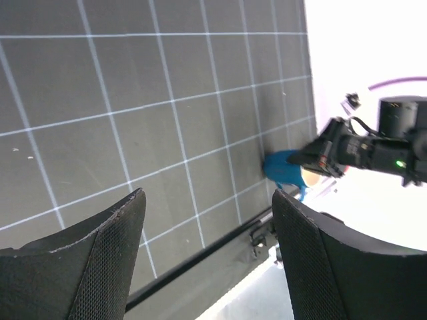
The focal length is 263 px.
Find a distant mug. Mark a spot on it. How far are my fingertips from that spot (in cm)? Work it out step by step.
Where the fingertips would meet: pixel (208, 193), depth ≈ 14.9 cm
Distant mug: pixel (283, 170), depth ≈ 54.5 cm
Ahead = object depth - fingertip depth = 54.5 - 14.9 = 39.6 cm
Right of the fingertips ≈ 14.8 cm
Down from the fingertips ≈ 0.0 cm
Total distance = √(ahead² + right² + down²) = √(39.6² + 14.8² + 0.0²) = 42.3 cm
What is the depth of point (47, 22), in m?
0.327
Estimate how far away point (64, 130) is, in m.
0.348
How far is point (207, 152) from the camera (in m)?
0.505
